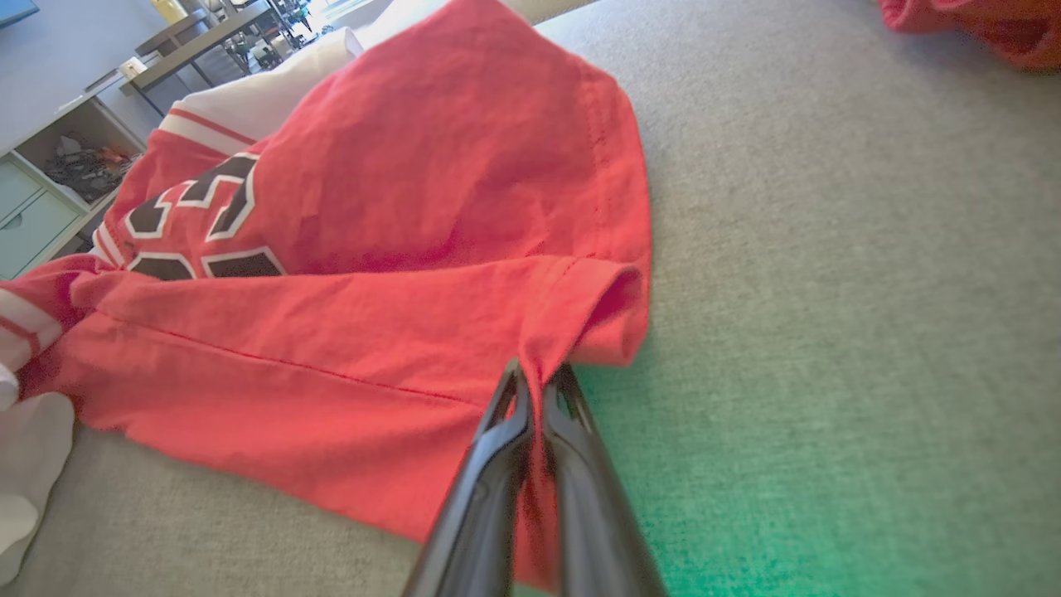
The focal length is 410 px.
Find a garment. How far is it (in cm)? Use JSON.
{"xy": [436, 197], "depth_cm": 13.6}
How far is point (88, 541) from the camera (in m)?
0.140
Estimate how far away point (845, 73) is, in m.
0.138
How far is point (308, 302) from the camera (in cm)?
13.4
